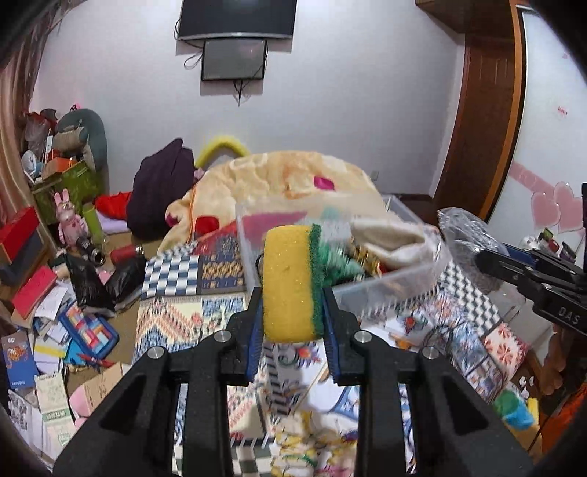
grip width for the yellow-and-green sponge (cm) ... 2.8
